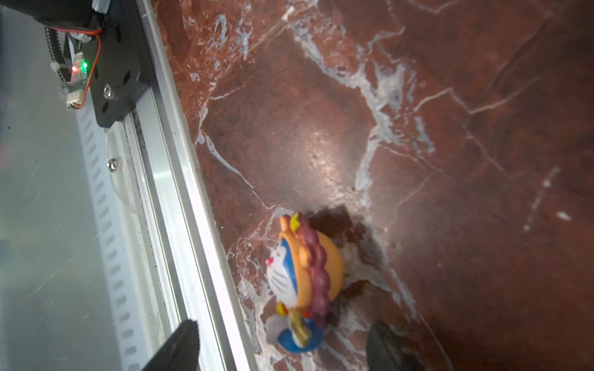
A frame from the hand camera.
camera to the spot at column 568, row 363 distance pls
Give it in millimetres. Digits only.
82

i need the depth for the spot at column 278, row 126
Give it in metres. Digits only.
0.130

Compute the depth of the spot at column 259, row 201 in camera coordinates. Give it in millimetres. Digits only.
136

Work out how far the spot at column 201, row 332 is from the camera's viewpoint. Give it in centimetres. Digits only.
15.8

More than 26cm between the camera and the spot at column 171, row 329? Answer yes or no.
No

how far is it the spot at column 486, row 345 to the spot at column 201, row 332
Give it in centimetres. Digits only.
13.6

